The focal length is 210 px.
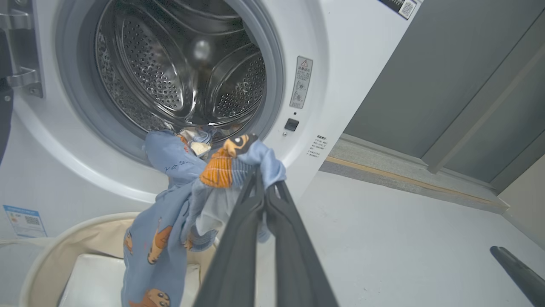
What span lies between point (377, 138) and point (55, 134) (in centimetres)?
178.5

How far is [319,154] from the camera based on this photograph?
1.353 ft

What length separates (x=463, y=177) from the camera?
196.9 centimetres

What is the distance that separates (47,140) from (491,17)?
6.979ft

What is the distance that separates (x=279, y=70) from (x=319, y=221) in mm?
781

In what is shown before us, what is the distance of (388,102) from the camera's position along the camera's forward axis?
147.9 centimetres

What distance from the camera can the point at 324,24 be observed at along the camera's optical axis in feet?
0.940

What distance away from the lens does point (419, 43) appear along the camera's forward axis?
49.54 inches

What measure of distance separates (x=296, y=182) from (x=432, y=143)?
190.1 centimetres

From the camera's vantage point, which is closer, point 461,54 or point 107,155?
point 107,155

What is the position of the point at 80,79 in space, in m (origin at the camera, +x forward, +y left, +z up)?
(0.299, 0.289, 0.104)

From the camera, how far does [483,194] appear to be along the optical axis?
1.860 meters

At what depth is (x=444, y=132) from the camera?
1.724 m

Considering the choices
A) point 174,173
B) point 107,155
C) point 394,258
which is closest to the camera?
point 174,173

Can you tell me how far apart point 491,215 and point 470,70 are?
4.444 ft

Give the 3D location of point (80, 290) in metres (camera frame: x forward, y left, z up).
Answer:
(0.346, 0.342, -0.251)

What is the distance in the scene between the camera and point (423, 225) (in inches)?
48.52

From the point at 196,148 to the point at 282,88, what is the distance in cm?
19.5

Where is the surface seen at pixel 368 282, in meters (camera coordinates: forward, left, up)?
(0.756, -0.354, -0.494)

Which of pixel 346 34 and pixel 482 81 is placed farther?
pixel 482 81

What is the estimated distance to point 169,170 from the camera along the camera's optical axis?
0.296m

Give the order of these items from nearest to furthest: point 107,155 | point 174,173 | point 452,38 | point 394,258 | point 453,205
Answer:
point 174,173
point 107,155
point 394,258
point 452,38
point 453,205

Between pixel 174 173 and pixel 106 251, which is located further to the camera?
pixel 106 251
